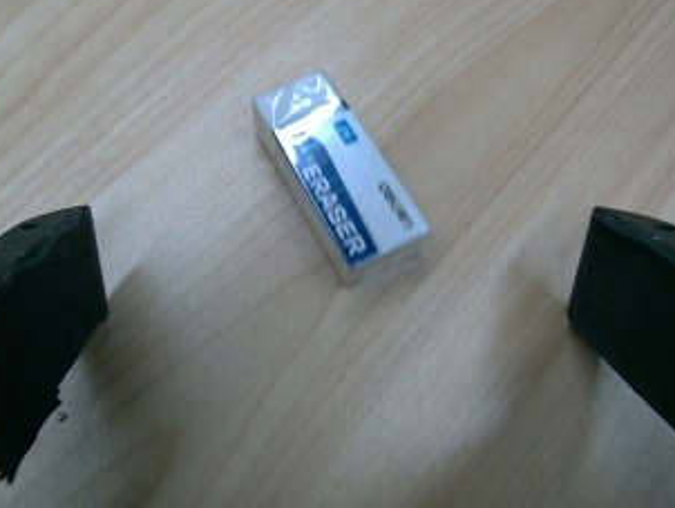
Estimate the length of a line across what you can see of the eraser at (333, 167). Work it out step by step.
Actual size ≈ 4.3 cm
Edges: (284, 85), (392, 265)
Size in pixels = sqrt((392 - 284)^2 + (265 - 85)^2) = 210 px
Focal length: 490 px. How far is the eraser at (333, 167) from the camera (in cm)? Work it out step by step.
Depth = focal length * actual size / size in pixels = 490 * 4.3 / 210 = 10.0 cm
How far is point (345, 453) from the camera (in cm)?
8.5
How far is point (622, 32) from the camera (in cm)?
12.4
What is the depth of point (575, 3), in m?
0.128
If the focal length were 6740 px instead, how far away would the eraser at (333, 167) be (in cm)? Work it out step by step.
Depth = focal length * actual size / size in pixels = 6740 * 4.3 / 210 = 138.0 cm
